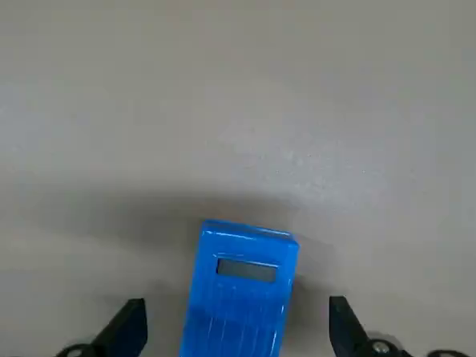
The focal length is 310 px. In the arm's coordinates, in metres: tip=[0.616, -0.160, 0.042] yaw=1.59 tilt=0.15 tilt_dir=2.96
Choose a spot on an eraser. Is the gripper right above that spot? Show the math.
Eraser: at (239, 298)
Spot straight below the gripper: (240, 297)
Offset right in the picture: about -0.001 m
Offset up in the picture: about 0.000 m
Picture right, in the arm's axes = (cos(yaw), sin(yaw)) = (cos(1.59), sin(1.59)) = (-0.019, 1.000)
Picture up, in the arm's axes = (-sin(yaw), cos(yaw)) = (-1.000, -0.019)
Move = offset right * picture right + offset up * picture up = -0.001 * (-0.019, 1.000) + 0.000 * (-1.000, -0.019) = (0.000, -0.001) m
New position = tip + move = (0.616, -0.160) + (0.000, -0.001) = (0.616, -0.161) m
Length of the move = sqrt(0.000^2 + (-0.001)^2) = 0.001 m
Lined up (within 0.02 m)? 0.001 < 0.02, so yes
